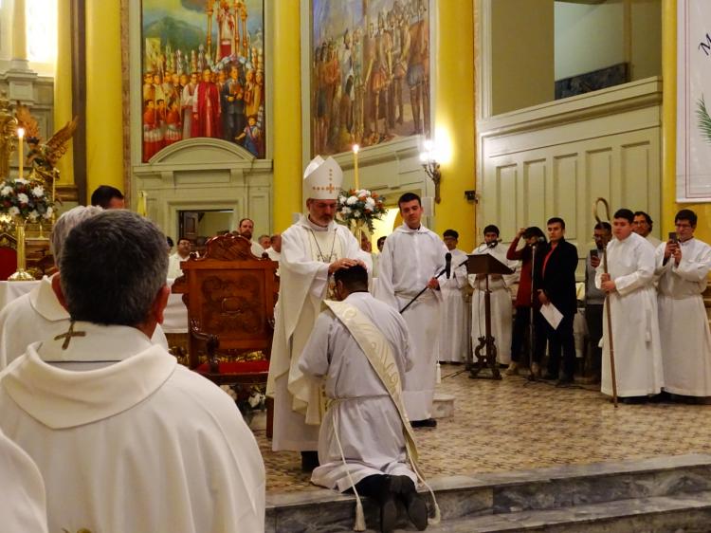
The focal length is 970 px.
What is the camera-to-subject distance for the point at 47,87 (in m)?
16.9

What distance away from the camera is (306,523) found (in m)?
4.83

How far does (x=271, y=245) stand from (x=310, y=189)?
738 centimetres

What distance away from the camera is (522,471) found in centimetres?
554

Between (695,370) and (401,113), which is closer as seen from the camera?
(695,370)

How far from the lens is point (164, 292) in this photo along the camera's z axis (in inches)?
71.5

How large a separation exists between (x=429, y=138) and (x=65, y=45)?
23.0 ft

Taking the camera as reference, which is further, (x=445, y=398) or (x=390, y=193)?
(x=390, y=193)

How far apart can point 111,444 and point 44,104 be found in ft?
53.5

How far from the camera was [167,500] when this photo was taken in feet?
5.59

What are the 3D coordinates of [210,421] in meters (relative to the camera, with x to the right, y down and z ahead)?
(-0.26, 0.28, 1.73)

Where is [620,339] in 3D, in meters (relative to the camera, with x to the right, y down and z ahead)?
(2.36, 0.65, 8.65)

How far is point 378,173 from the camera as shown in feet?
50.8

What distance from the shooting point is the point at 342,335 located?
503cm

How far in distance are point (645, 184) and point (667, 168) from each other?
4.40 ft

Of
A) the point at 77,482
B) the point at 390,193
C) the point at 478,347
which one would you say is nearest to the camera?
the point at 77,482

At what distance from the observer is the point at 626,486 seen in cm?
555

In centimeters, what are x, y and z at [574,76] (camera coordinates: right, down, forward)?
(363, -316, 1616)

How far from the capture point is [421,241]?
7730 millimetres

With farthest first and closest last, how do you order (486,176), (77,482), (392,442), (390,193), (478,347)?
(390,193) → (486,176) → (478,347) → (392,442) → (77,482)

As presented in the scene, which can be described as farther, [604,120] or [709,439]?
[604,120]

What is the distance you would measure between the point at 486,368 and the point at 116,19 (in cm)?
940

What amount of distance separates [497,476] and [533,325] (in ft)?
16.5
